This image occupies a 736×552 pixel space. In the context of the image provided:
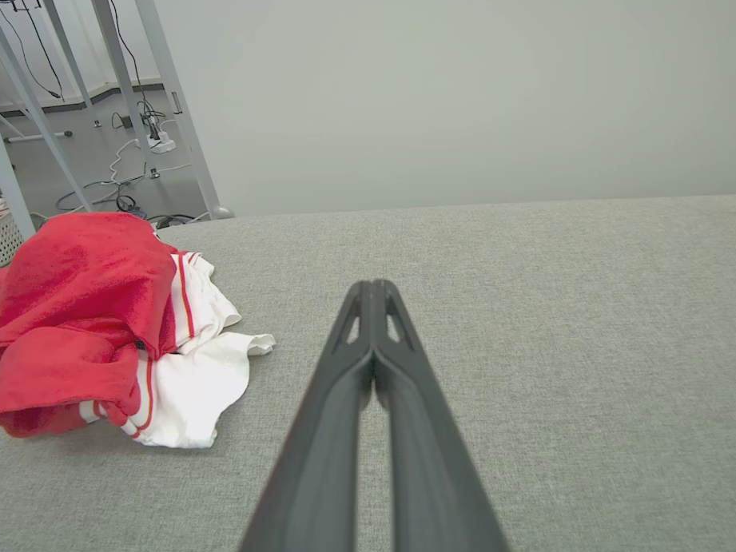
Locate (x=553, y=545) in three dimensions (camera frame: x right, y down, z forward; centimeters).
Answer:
(9.0, 13.1, 18.9)

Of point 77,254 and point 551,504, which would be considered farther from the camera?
point 77,254

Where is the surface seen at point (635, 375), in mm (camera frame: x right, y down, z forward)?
(171, 64, 252)

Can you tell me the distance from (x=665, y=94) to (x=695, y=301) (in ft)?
1.43

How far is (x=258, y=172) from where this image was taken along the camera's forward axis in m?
0.69

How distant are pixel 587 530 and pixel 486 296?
0.546 ft

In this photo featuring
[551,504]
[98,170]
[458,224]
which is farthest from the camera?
[98,170]

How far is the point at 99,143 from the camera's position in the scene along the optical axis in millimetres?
1917

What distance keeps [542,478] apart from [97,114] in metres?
3.01

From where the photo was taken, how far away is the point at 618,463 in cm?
21.4

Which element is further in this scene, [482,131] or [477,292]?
[482,131]

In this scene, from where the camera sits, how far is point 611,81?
1.831ft

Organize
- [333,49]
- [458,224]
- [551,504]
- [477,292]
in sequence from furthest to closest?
[333,49], [458,224], [477,292], [551,504]

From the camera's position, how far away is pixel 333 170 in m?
0.68

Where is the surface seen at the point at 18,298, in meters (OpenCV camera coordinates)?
(-0.222, 0.014, 0.235)

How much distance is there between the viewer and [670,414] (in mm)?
231

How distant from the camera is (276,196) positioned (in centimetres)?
72.2

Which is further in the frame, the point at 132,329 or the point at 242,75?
the point at 242,75

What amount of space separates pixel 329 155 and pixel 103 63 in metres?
2.98

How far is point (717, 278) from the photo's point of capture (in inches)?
12.42

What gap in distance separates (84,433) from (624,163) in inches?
30.52

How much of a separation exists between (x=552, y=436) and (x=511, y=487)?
0.133ft

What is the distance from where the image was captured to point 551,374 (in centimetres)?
25.7
